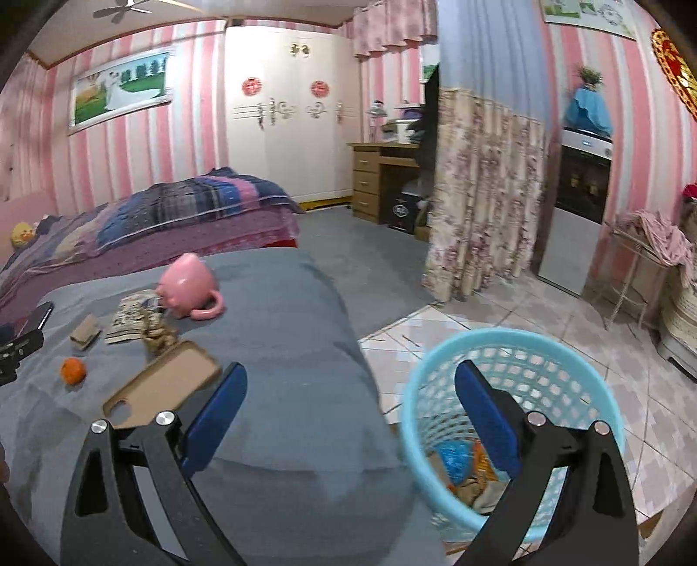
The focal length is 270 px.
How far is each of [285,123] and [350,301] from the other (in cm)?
210.1

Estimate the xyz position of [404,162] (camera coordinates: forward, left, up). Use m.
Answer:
(1.850, -0.418, 0.930)

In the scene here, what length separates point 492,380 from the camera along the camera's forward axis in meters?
0.311

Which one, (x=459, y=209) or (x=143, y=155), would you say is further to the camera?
(x=143, y=155)

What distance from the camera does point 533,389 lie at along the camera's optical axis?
27.8 centimetres

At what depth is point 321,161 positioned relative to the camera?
2710 millimetres

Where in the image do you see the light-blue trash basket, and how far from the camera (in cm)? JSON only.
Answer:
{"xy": [440, 383], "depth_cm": 28.4}

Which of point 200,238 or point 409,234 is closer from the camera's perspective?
point 200,238

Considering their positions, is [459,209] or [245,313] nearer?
[245,313]

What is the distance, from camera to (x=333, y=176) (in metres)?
2.871

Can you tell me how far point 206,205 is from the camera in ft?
3.526

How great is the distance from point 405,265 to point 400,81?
2.049 m

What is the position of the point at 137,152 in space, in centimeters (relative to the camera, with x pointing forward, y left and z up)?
(194.7, 230.6, 145.0)

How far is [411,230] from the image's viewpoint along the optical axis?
6.918ft

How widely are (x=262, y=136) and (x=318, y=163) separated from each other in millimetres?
698

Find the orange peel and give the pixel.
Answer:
[73,370]

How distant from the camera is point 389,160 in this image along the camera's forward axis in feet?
6.541

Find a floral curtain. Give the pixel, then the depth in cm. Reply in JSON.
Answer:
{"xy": [484, 196], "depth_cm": 99.3}

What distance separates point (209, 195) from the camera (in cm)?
110.8

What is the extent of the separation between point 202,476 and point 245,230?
1199mm
